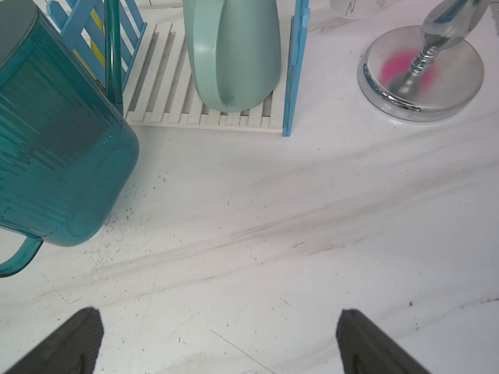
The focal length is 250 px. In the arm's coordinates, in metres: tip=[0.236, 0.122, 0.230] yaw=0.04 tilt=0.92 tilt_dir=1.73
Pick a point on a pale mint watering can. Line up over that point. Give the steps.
Pale mint watering can: at (233, 34)
Where the gripper would land: (252, 312)
Offset right in the picture ≈ -0.003 m
Offset up in the picture ≈ 0.246 m
Picture right, in the arm's axes = (cos(yaw), sin(yaw)) = (cos(0.04), sin(0.04)) = (0.999, 0.040)
Picture up, in the arm's axes = (-sin(yaw), cos(yaw)) = (-0.040, 0.999)
Move = offset right × picture right + offset up × picture up = -0.003 × (0.999, 0.040) + 0.246 × (-0.040, 0.999) = (-0.013, 0.246) m
Target = tip + move = (0.236, 0.122) + (-0.013, 0.246) = (0.223, 0.368) m
Length of the move = √((-0.013)² + 0.246²) = 0.246 m
Lined up before the move (within 0.02 m)? 0.246 ≥ 0.02, so no
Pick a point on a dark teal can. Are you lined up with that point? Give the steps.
Dark teal can: at (6, 142)
Where the gripper would land: (252, 312)
Offset right in the picture ≈ -0.170 m
Offset up in the picture ≈ 0.107 m
Picture right, in the arm's axes = (cos(yaw), sin(yaw)) = (cos(0.04), sin(0.04)) = (0.999, 0.040)
Picture up, in the arm's axes = (-sin(yaw), cos(yaw)) = (-0.040, 0.999)
Move = offset right × picture right + offset up × picture up = -0.170 × (0.999, 0.040) + 0.107 × (-0.040, 0.999) = (-0.174, 0.100) m
Target = tip + move = (0.236, 0.122) + (-0.174, 0.100) = (0.062, 0.222) m
Length of the move = √((-0.174)² + 0.100²) = 0.201 m
Lined up (within 0.02 m)? 0.201 ≥ 0.02, so no
